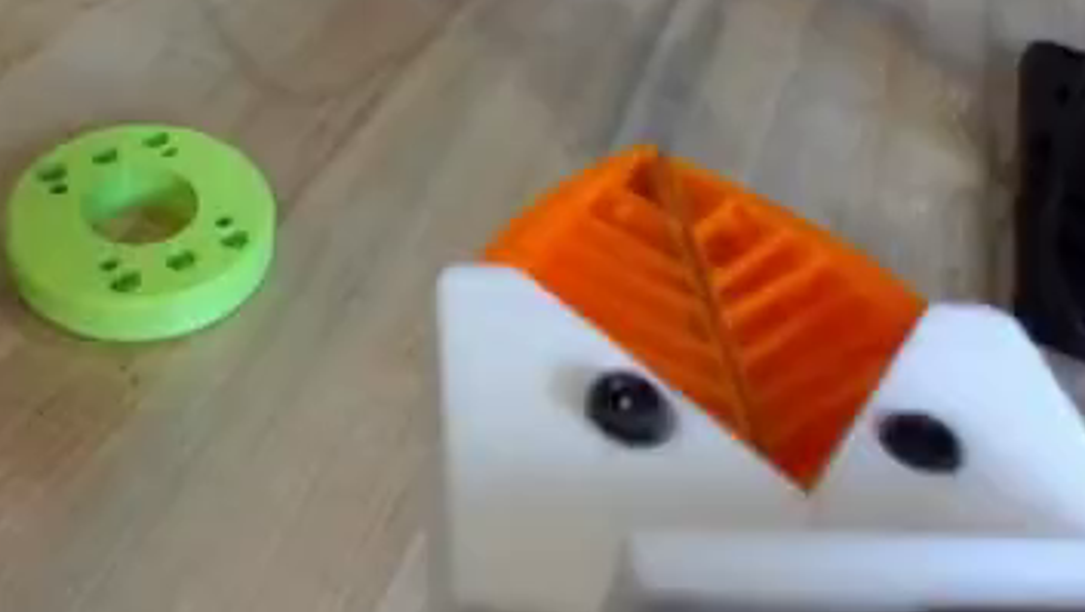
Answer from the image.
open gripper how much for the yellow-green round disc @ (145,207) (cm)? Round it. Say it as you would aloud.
nine centimetres

